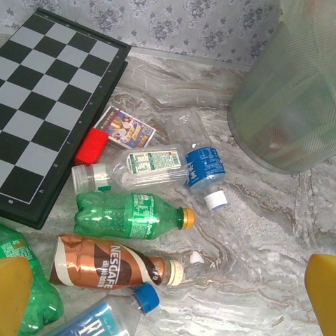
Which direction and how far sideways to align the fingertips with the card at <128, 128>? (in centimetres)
Left 6.3 cm
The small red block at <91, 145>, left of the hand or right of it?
Left
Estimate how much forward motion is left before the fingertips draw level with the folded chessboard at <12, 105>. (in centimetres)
Approx. 32.0 cm
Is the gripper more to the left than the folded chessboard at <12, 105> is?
No
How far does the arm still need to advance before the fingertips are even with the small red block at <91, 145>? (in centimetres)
Approx. 31.2 cm
